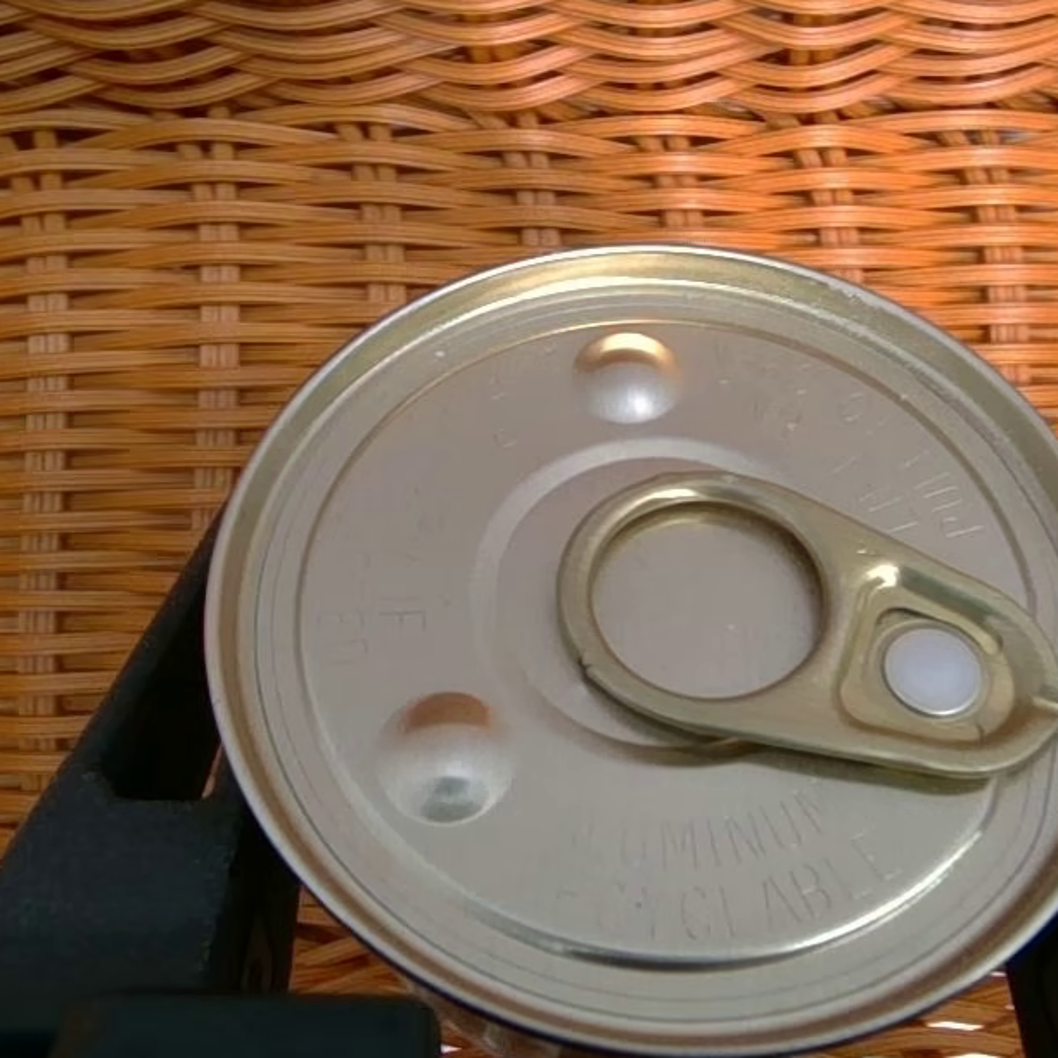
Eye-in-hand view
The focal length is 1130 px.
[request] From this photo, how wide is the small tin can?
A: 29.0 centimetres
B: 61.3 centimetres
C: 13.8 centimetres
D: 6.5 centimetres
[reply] D
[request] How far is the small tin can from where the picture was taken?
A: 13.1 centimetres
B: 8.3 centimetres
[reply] B
